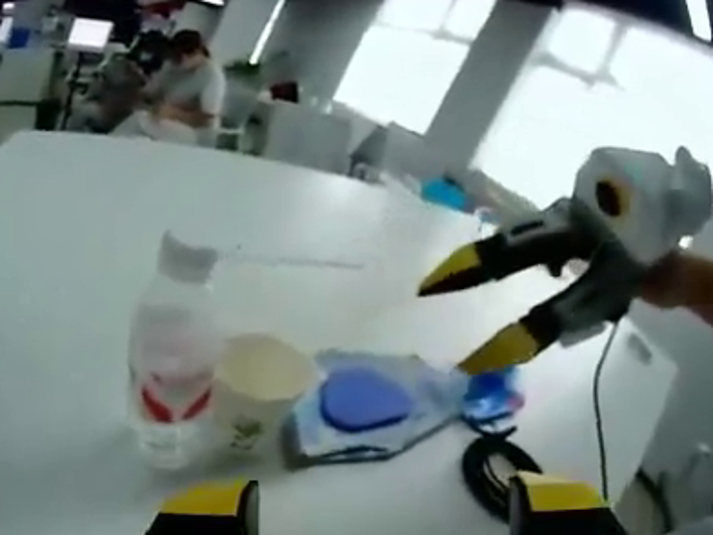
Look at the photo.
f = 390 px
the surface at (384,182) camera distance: 189 centimetres
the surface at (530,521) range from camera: 7 centimetres
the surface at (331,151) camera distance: 183 centimetres
